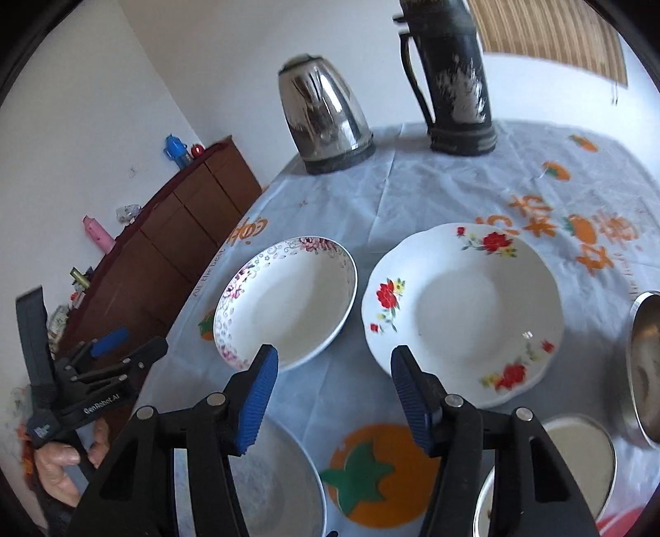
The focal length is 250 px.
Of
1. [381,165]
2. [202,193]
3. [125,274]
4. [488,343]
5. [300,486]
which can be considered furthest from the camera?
[202,193]

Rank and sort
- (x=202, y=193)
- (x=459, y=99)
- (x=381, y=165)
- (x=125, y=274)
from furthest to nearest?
(x=202, y=193)
(x=125, y=274)
(x=381, y=165)
(x=459, y=99)

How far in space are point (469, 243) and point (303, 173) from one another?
408mm

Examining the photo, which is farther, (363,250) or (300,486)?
(363,250)

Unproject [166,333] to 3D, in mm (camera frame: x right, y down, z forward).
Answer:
(-1274, 377, 1614)

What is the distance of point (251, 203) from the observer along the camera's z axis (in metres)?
2.325

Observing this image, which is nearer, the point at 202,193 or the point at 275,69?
the point at 275,69

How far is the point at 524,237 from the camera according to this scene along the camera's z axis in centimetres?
22.4

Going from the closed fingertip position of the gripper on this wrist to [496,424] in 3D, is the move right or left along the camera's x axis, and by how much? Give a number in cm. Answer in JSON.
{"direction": "right", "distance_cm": 5.3}

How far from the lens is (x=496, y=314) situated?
0.192 metres

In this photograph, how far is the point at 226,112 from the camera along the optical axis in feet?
5.700

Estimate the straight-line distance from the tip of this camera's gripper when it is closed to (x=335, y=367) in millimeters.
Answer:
100

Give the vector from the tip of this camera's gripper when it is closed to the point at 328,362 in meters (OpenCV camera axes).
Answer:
(-0.005, 0.036, 0.099)

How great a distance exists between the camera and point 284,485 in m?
0.157

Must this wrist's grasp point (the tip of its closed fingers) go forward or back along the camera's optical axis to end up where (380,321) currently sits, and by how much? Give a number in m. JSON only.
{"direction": "forward", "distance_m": 0.079}

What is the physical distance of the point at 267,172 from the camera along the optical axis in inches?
88.31

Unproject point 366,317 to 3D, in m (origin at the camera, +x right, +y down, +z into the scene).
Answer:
(0.028, 0.027, 0.207)

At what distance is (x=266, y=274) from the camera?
0.322 meters

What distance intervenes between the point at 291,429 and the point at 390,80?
5.854 ft

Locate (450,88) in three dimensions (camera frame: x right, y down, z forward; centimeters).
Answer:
(18.4, -30.4, 27.3)

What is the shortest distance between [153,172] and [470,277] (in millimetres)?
2534

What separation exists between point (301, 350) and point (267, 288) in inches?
4.19

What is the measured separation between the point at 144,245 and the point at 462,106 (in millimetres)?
1907

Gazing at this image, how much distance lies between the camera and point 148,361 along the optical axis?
0.166m

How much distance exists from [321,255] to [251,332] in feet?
0.406

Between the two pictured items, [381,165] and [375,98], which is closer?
[381,165]

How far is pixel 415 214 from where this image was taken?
31.0 cm
